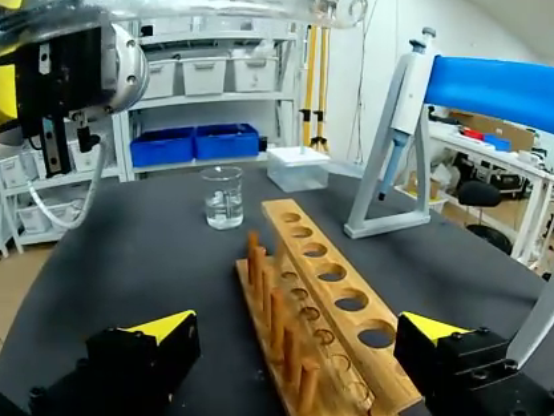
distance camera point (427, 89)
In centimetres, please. around 28.5cm
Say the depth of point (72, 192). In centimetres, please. around 175.4cm
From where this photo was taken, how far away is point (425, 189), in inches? around 16.2in
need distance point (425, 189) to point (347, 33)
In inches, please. around 94.2in
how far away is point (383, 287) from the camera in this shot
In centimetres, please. around 29.3cm
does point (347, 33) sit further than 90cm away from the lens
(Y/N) Y
